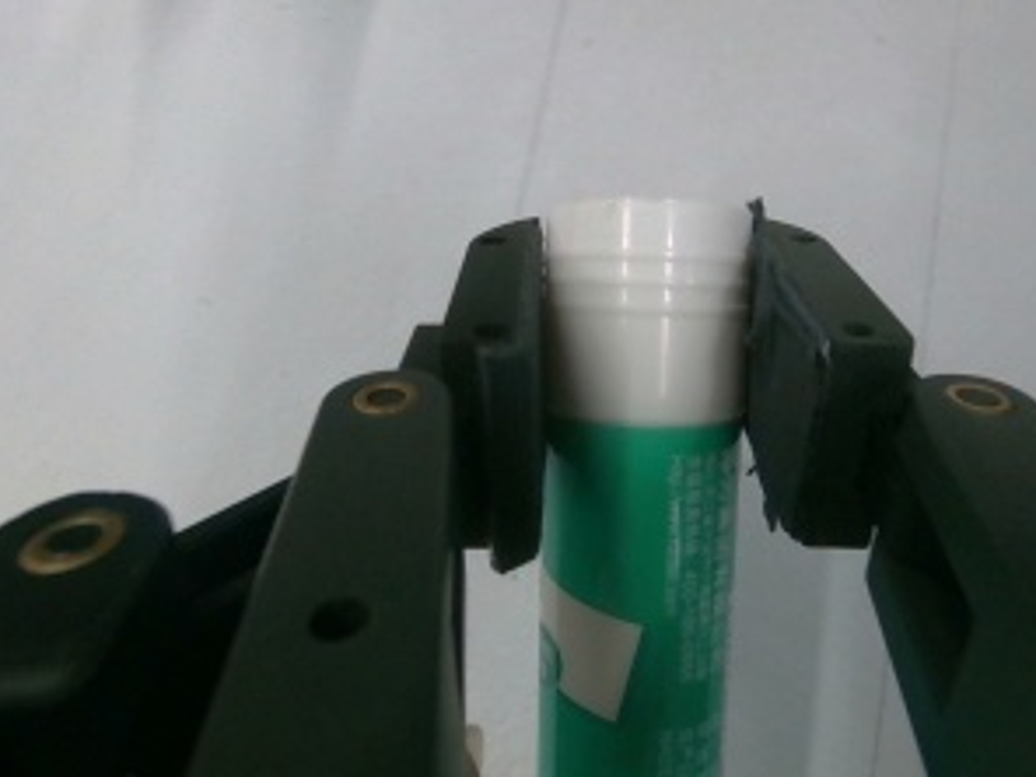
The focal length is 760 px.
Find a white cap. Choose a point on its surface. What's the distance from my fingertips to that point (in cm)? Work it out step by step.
Where the fingertips would meet: pixel (621, 324), depth ≈ 10.8 cm
White cap: pixel (645, 257), depth ≈ 9.4 cm
Ahead = object depth - fingertip depth = 9.4 - 10.8 = -1.4 cm
Right of the fingertips ≈ 0.2 cm
Down from the fingertips ≈ -0.8 cm
Straight-line distance = √(ahead² + right² + down²) = √((-1.4)² + 0.2² + (-0.8)²) = 1.6 cm
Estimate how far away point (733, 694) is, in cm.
15.1
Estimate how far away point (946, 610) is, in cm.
7.3
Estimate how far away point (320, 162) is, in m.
0.197
